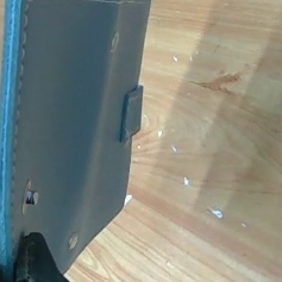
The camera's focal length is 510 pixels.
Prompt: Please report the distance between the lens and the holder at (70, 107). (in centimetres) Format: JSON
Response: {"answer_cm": 14.1}

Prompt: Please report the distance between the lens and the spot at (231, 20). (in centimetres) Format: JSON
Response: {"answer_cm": 30.0}

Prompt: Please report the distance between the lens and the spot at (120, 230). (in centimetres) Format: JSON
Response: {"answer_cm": 31.7}

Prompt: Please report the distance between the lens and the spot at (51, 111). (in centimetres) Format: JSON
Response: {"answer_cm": 12.8}

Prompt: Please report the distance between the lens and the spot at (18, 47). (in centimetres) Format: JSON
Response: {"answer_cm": 10.5}

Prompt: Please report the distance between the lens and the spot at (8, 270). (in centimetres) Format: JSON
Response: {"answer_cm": 10.6}

